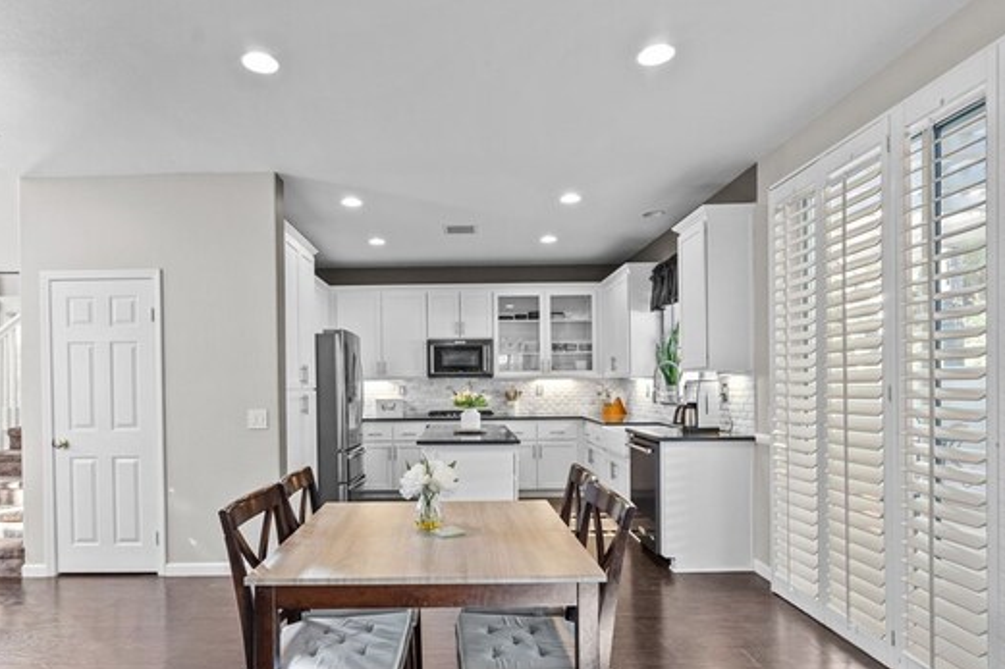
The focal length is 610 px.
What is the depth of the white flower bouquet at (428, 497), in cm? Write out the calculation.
Edge pixels: (427, 456), (427, 532)
True size ≈ 27.7 cm
Apparent size = 532 - 456 = 76 px
Depth = focal length × true size / apparent size = 610 × 27.7 / 76 = 222.3 cm
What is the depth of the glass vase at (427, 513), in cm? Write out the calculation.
Edge pixels: (429, 493), (429, 533)
True size ≈ 14.5 cm
Apparent size = 533 - 493 = 40 px
Depth = focal length × true size / apparent size = 610 × 14.5 / 40 = 221.1 cm
